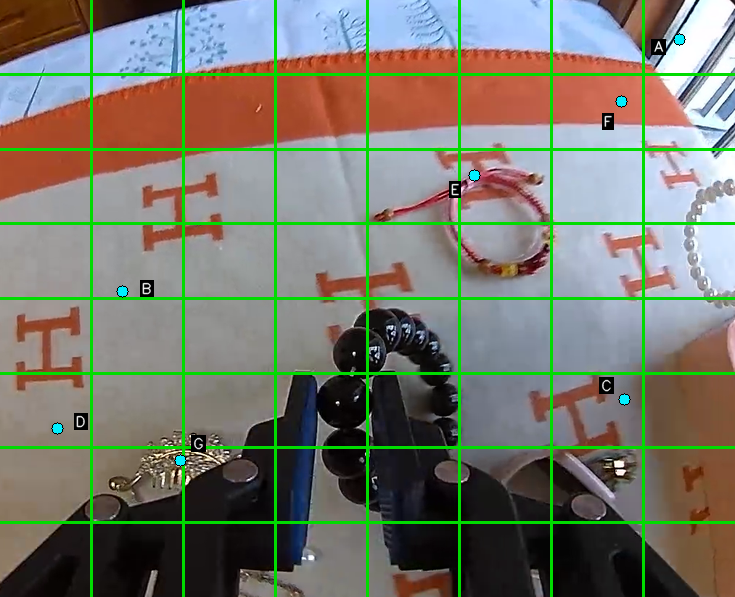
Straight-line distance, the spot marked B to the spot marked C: 275 mm.
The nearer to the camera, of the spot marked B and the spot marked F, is the spot marked B.
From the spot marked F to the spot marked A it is 602 mm.
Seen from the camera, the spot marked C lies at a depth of 211 mm.
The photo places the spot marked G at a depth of 180 mm.
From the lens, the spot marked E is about 244 mm away.
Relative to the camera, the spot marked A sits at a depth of 593 mm.
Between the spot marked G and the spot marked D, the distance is 71 mm.
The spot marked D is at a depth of 179 mm.
